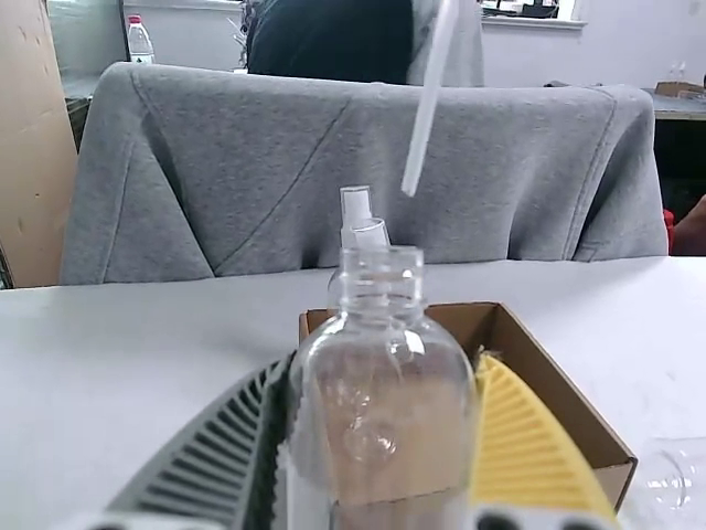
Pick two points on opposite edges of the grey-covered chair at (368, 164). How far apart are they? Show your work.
Real size: about 54.7 cm
Opposite edges: (77, 174), (653, 156)
Size in pixels = sqrt((653 - 77)^2 + (174 - 156)^2) = 576 px
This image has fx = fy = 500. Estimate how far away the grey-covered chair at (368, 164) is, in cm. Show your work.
Depth = focal length * real size / size in pixels = 500 * 54.7 / 576 = 47.5 cm
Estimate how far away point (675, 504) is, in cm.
27.7
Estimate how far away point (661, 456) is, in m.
0.310
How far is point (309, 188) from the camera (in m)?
0.490
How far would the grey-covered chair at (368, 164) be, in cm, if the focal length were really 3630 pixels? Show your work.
Depth = focal length * real size / size in pixels = 3630 * 54.7 / 576 = 344.7 cm
